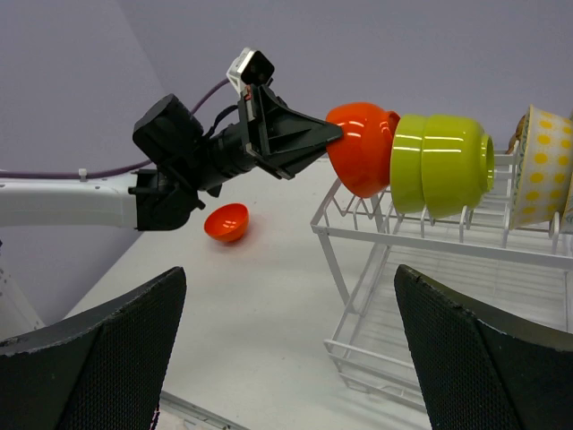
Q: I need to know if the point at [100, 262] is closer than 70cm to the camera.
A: no
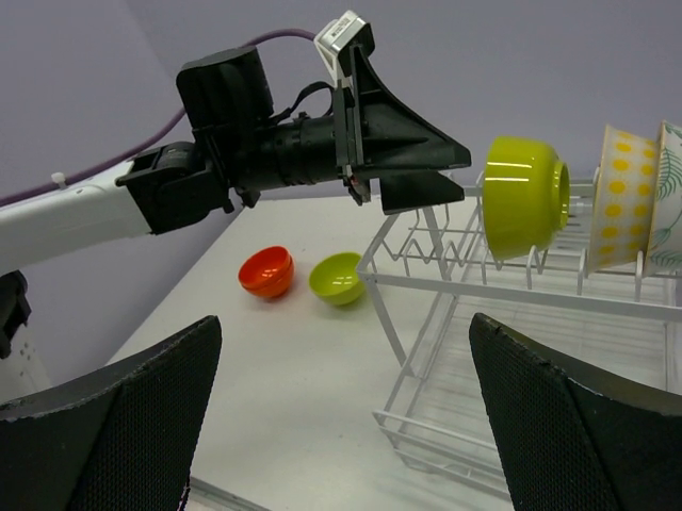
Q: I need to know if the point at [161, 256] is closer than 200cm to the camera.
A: yes
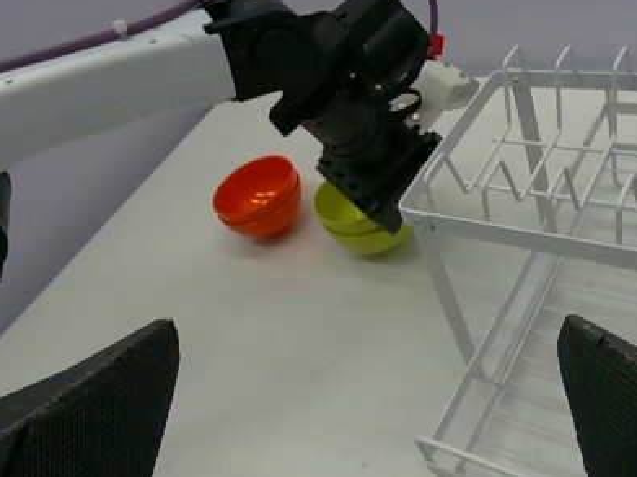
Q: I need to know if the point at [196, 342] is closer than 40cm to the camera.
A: no
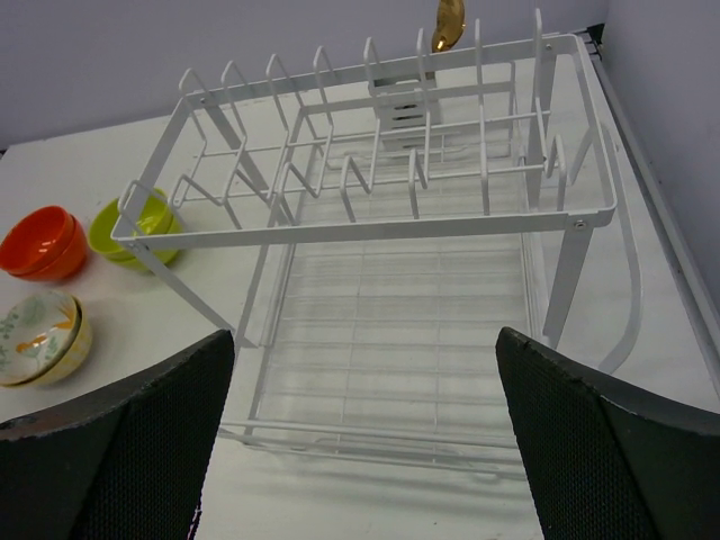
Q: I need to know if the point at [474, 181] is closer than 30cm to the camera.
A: no
